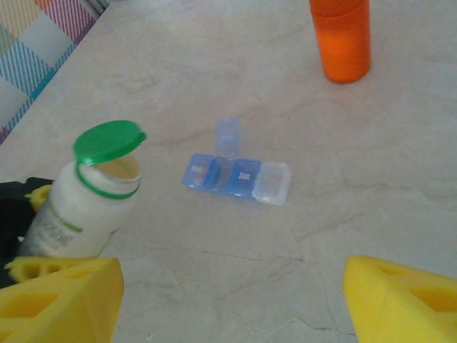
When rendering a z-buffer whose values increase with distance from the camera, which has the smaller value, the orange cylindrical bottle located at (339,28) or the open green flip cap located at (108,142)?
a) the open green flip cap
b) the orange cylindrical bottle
a)
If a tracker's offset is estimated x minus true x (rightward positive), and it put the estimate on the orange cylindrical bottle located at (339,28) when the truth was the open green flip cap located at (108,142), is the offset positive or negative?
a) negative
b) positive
b)
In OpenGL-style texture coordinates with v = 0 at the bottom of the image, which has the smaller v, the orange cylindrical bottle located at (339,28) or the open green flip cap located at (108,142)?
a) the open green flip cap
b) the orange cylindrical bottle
a)
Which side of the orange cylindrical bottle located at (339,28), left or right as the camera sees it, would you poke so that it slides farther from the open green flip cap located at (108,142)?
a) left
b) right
a)
